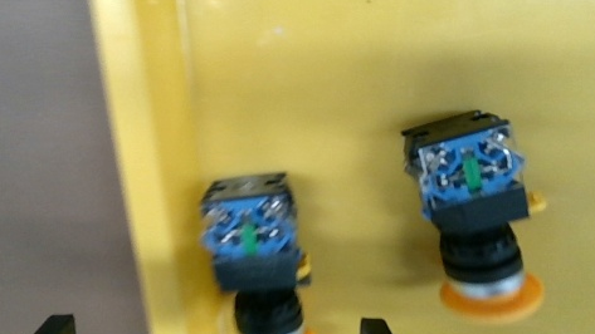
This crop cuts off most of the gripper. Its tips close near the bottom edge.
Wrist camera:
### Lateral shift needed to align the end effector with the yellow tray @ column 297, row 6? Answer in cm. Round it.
Approximately 3 centimetres right.

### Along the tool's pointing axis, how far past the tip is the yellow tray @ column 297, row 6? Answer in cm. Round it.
Roughly 4 centimetres.

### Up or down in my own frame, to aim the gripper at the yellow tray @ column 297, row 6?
The gripper should go up.

